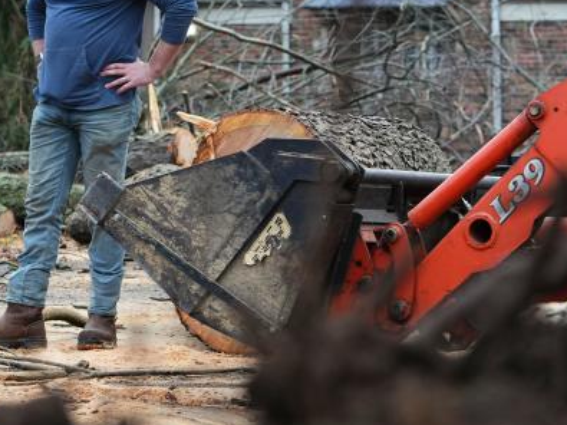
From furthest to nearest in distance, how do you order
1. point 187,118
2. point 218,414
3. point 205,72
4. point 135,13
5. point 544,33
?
point 544,33
point 205,72
point 187,118
point 135,13
point 218,414

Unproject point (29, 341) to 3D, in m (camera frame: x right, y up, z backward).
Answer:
(-1.18, -0.60, -7.78)

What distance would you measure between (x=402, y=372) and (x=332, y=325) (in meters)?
0.11

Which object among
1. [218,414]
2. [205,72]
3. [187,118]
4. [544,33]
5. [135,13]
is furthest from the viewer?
[544,33]

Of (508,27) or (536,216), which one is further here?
(508,27)

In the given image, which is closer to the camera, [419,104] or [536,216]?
[536,216]

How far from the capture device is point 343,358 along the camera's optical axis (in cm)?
203

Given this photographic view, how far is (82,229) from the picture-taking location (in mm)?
12629

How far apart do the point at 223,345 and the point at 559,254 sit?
19.2ft

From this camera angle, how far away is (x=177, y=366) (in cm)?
735

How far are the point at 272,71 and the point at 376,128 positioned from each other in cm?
872

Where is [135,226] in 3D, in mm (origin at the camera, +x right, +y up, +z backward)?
(-619, -58, -7002)

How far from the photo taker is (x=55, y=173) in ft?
25.1

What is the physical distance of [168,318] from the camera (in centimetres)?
931

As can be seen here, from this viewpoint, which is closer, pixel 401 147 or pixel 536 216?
pixel 536 216

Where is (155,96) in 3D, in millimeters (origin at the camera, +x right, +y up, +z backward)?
(-1134, 1026, -14814)

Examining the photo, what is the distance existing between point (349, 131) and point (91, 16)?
1.30 metres

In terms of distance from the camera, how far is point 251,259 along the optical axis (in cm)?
683

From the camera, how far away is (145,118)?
48.7 feet

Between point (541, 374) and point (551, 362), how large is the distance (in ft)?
0.15

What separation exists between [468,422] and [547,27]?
920 inches

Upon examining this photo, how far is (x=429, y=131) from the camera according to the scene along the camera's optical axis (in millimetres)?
14694

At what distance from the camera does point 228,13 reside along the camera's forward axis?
2519 centimetres
